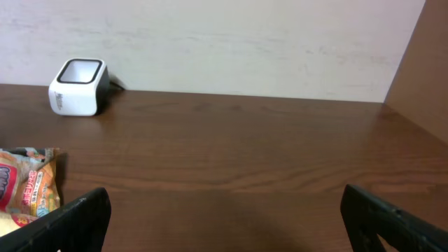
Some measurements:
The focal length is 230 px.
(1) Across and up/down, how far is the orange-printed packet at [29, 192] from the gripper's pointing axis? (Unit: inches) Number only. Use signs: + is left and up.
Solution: (8.7, -4.1)
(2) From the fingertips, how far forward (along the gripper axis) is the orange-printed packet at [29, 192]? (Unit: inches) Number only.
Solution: 5.0
